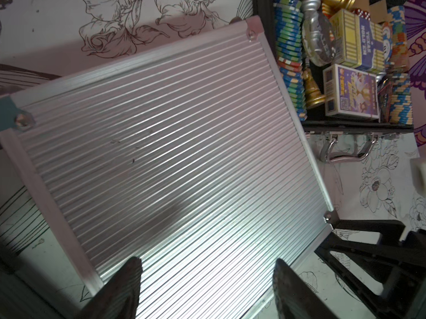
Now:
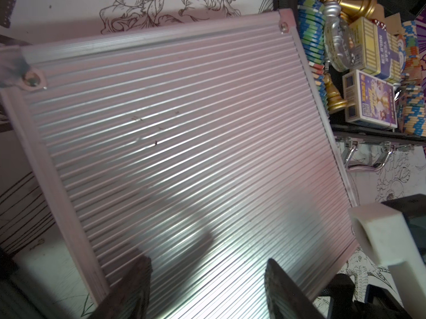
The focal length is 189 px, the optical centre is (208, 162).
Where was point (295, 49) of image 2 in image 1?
[263, 55]
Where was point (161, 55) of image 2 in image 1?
[134, 82]
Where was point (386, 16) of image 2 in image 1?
[371, 3]
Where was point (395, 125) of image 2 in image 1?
[376, 115]
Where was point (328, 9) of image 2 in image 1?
[308, 3]
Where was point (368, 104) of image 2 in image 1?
[347, 97]
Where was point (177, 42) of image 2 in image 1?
[148, 67]
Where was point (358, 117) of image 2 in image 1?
[336, 111]
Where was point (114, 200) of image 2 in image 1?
[100, 212]
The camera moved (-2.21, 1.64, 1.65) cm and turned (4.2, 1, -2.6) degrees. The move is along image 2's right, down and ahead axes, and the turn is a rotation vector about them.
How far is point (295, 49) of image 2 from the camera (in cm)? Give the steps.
Match in image 1: (263, 55)
Lens distortion: small, but non-square pixels can throw off triangulation
Depth by eye ≈ 16.2 cm
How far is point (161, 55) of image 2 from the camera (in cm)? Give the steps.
Match in image 1: (134, 82)
Lens distortion: small, but non-square pixels can throw off triangulation
Depth by eye ≈ 11.3 cm
